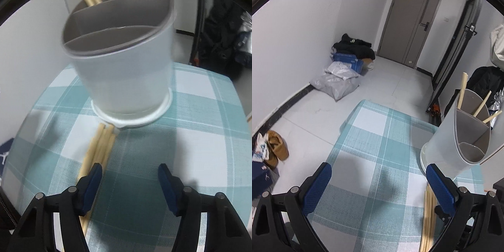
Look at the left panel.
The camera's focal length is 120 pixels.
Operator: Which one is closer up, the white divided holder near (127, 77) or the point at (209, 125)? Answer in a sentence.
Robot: Between the white divided holder near (127, 77) and the point at (209, 125), the one closer to the camera is the white divided holder near (127, 77).
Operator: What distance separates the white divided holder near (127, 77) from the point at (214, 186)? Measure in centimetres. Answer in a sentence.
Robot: Between the white divided holder near (127, 77) and the point at (214, 186), the distance is 14 cm.
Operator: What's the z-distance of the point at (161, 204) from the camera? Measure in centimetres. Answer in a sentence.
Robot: The camera is separated from the point at (161, 204) by 10 cm.
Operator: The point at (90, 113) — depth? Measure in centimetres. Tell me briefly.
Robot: The point at (90, 113) is at a depth of 17 cm.
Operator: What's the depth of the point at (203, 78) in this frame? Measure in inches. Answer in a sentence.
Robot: Relative to the camera, the point at (203, 78) sits at a depth of 7 in.
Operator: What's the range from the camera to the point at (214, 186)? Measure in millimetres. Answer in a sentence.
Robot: In this image, the depth of the point at (214, 186) is roughly 94 mm.
